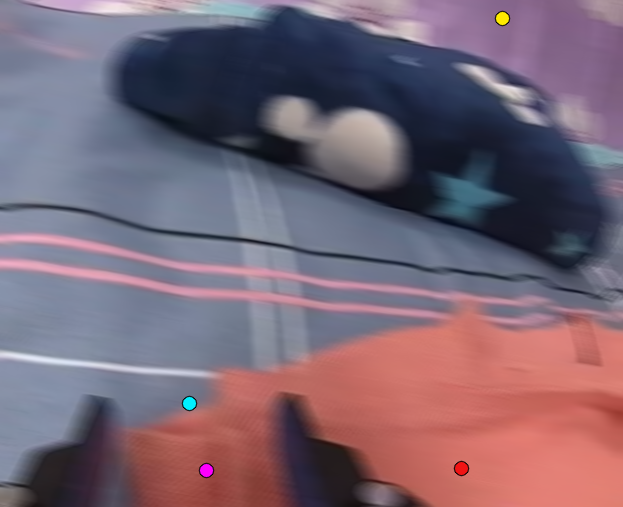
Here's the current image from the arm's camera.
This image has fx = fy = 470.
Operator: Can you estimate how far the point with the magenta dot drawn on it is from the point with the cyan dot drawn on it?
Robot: 2.9 centimeters
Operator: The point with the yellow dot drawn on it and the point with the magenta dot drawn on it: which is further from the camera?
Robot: the point with the yellow dot drawn on it
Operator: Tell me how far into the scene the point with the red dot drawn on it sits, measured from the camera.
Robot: 15.9 centimeters
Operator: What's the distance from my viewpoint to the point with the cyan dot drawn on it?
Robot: 15.0 centimeters
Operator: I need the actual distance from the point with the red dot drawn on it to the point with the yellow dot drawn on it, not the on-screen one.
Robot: 95.1 centimeters
